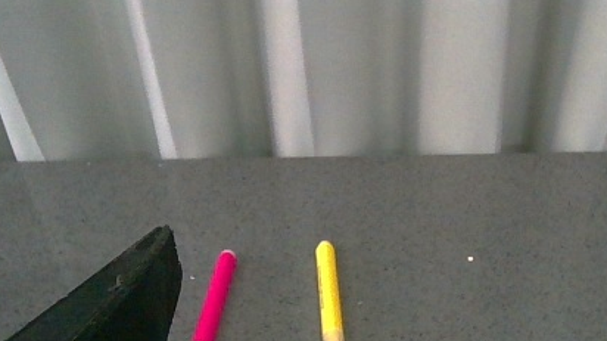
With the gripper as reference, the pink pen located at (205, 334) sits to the left.
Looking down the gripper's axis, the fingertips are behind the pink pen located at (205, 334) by 21.7 centimeters.
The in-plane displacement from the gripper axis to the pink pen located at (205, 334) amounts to 12.4 centimeters left and 28.5 centimeters down.
